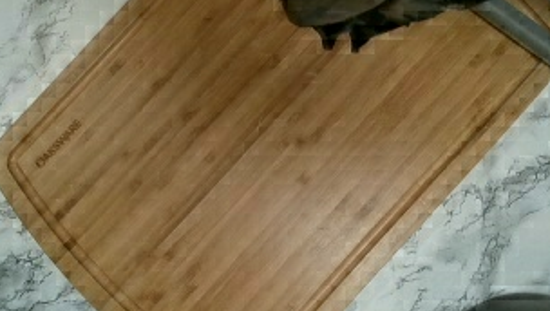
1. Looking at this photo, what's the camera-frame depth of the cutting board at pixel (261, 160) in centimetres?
about 44.2 cm
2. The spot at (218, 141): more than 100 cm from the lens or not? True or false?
false
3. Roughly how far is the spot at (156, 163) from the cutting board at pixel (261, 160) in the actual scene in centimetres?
about 8.5 cm
